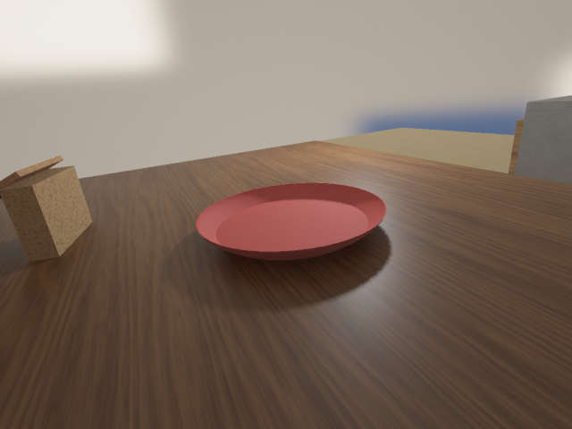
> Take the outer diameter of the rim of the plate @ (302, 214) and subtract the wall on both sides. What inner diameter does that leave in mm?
235
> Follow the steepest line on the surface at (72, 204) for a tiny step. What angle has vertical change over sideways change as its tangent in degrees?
90
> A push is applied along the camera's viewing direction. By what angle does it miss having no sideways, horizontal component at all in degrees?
69
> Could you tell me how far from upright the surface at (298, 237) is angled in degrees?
90
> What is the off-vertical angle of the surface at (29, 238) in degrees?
0
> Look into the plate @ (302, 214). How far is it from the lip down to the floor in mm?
20
